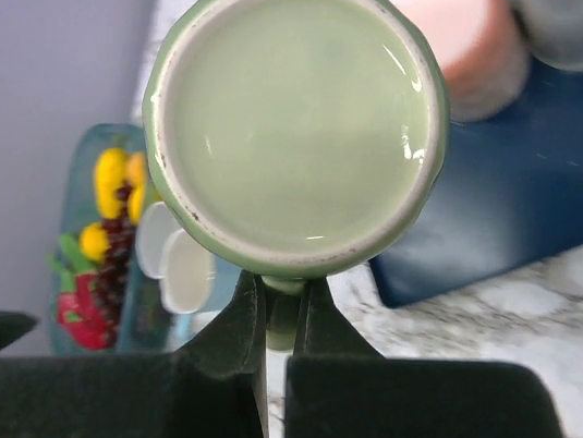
distance camera to point (554, 235) (mm) = 300
distance from camera to point (256, 44) (mm) = 105
closer to viewer point (438, 76) vs point (555, 243) = point (438, 76)
point (168, 223) compared to point (10, 33), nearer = point (168, 223)
point (32, 165) distance to camera (mm) = 697
true distance point (256, 44) to point (168, 223) (mm) = 455
point (438, 76) / point (554, 235) distance (mm) = 254
